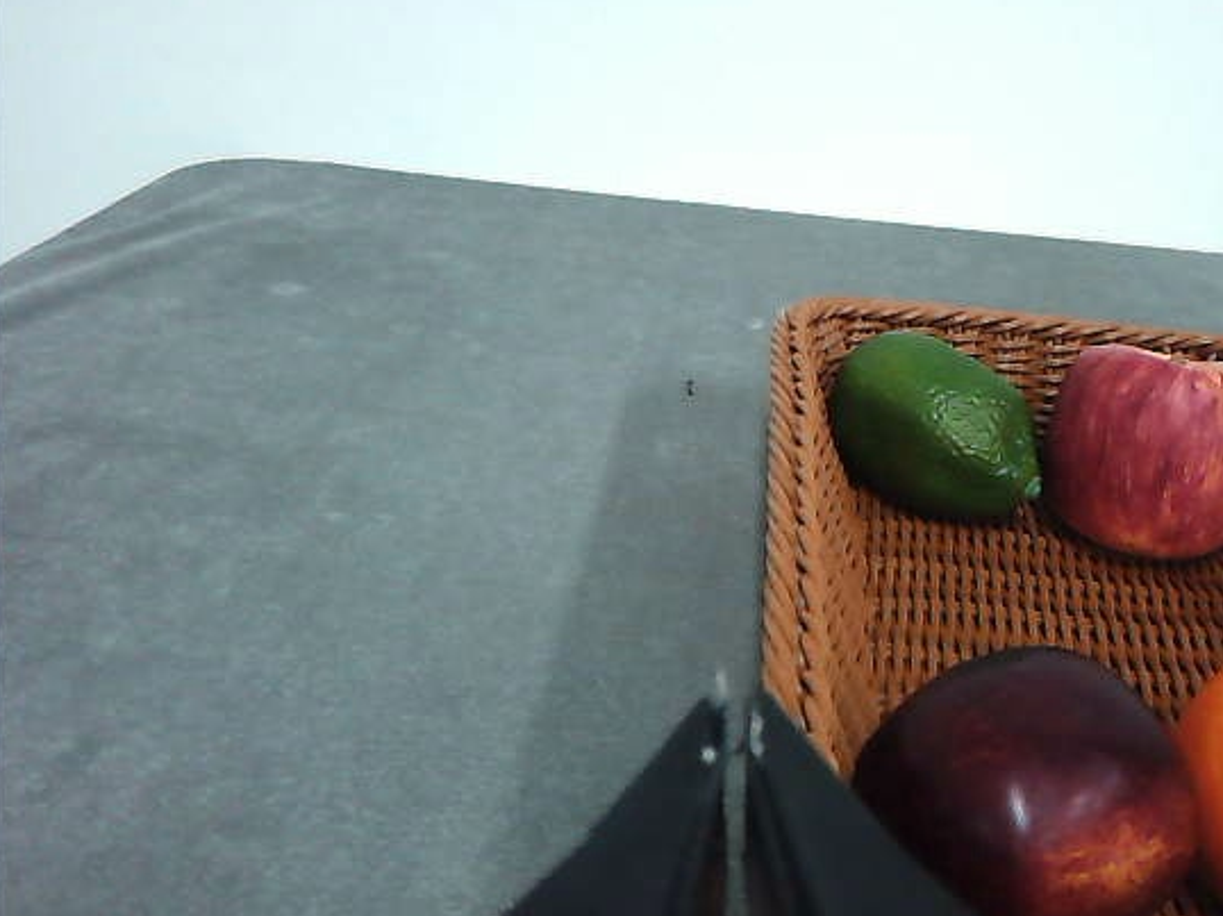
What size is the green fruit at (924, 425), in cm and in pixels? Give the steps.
Actual size ≈ 8.1 cm
Edge pixels: (837, 379), (1040, 487)
Size in pixels = √((1040 - 837)² + (487 - 379)²) = 230 px
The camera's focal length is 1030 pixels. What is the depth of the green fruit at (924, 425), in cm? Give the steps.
Depth = focal length · actual size / size in pixels = 1030 · 8.1 / 230 = 36.3 cm
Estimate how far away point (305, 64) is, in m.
0.676
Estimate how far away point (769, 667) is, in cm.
22.1
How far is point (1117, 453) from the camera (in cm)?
33.5
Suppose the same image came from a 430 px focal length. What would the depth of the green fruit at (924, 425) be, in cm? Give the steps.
Depth = focal length · actual size / size in pixels = 430 · 8.1 / 230 = 15.1 cm
